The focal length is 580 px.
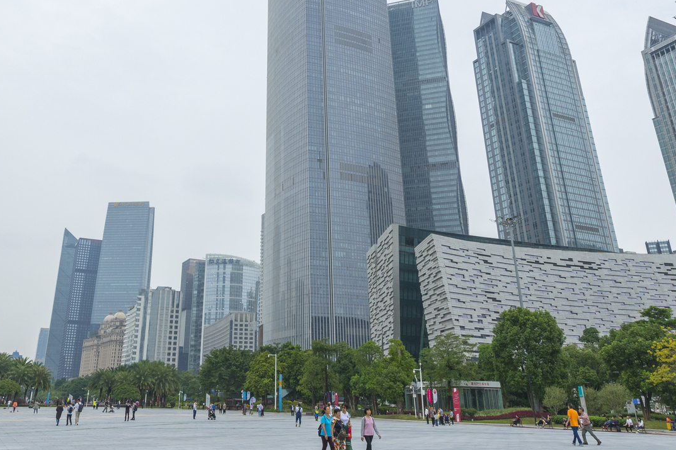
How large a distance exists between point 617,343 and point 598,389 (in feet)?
18.0

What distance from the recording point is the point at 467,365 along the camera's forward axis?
75.6m

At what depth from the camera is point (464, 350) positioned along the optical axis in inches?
3076

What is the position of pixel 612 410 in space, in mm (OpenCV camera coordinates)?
(24942, 16530, 59980)

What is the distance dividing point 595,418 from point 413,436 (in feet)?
102

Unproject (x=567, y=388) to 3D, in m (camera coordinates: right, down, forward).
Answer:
(22.19, 15.50, 62.99)

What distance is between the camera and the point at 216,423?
5232 cm

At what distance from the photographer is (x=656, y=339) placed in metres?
66.9

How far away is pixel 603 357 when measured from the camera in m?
68.8

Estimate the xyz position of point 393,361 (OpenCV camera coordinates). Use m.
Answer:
(6.44, 16.66, 78.04)

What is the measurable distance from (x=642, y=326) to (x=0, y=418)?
6919 centimetres

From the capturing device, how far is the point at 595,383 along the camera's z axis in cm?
6982

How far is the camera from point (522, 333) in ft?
204

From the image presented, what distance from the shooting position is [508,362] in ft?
209

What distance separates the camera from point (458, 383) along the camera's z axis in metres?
81.7
